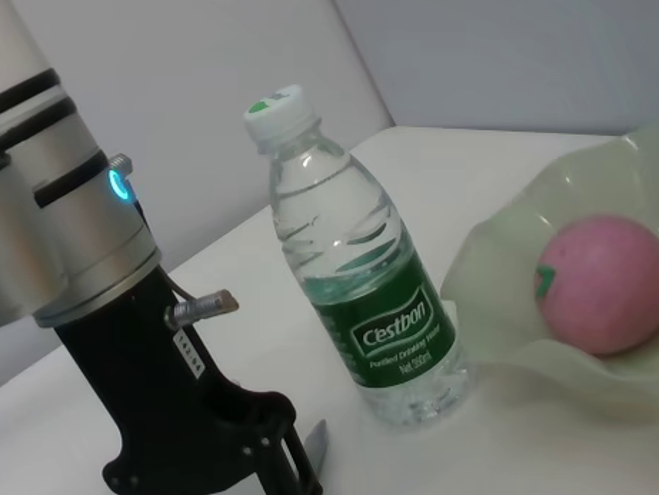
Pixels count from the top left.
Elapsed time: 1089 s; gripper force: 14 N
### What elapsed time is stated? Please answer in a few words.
1089 s

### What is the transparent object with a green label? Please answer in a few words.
A plastic water bottle

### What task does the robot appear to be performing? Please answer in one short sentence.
The robot appears to be reaching toward objects on a white table, possibly to pick one up.

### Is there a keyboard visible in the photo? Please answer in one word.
No

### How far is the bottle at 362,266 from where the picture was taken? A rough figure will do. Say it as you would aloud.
forty-one centimetres

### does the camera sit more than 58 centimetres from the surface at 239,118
yes

